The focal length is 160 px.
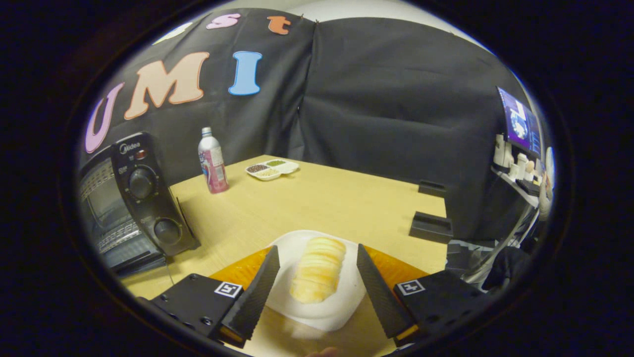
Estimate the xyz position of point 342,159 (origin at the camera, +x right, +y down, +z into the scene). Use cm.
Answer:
(12.6, -16.3, 90.9)

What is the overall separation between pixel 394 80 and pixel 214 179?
0.890 m

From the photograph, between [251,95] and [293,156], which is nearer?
[251,95]

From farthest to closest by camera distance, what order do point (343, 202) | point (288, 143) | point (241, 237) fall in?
point (288, 143)
point (343, 202)
point (241, 237)

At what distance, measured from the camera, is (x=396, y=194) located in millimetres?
356

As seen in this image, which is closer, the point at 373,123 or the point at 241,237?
the point at 241,237

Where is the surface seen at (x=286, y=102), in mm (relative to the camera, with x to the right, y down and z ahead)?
(-200, -549, 813)

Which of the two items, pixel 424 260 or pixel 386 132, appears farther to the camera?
pixel 386 132

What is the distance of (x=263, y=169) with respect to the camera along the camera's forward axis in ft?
1.690

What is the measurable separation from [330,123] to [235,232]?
81.0 centimetres

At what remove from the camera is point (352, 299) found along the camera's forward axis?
0.403 feet

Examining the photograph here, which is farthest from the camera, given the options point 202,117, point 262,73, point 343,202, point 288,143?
point 288,143

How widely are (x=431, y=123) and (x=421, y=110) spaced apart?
0.084 meters

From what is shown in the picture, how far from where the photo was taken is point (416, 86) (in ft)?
1.747

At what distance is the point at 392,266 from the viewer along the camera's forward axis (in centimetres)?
9.8

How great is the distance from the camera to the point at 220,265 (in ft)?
0.554

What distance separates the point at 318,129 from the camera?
909mm

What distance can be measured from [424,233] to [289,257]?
0.668ft

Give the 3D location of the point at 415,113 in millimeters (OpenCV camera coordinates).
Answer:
(457, -390, 607)

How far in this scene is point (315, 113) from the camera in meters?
0.873

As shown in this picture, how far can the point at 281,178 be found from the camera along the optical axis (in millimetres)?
482

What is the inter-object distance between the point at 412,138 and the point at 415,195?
0.488 metres

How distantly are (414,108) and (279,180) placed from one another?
0.715 m
